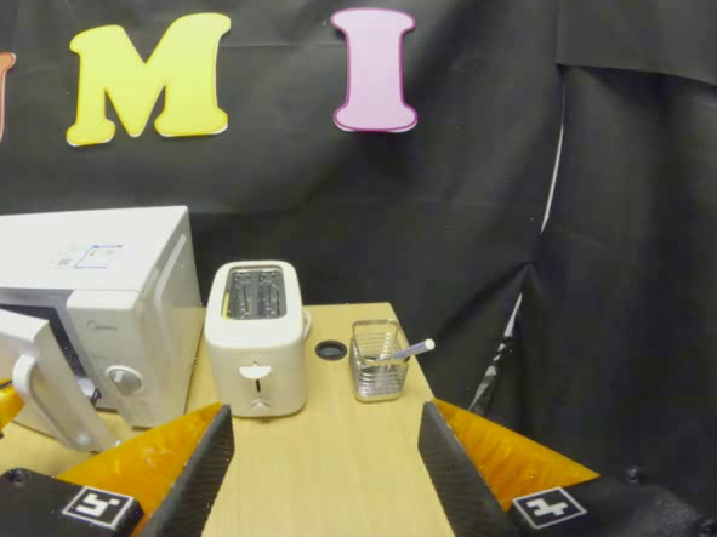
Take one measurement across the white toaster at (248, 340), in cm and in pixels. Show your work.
Physical size ~ 13.0 cm
Edges: (204, 340), (307, 340)
Size in pixels = 307 - 204 = 103 px
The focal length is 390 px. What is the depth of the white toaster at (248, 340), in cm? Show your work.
Distance from the camera = focal length * physical size / size in pixels = 390 * 13.0 / 103 = 49.2 cm
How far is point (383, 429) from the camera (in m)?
0.499
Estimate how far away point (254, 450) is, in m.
0.456
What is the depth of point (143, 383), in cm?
40.9
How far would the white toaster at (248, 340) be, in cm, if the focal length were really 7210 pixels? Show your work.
Distance from the camera = focal length * physical size / size in pixels = 7210 * 13.0 / 103 = 910.0 cm
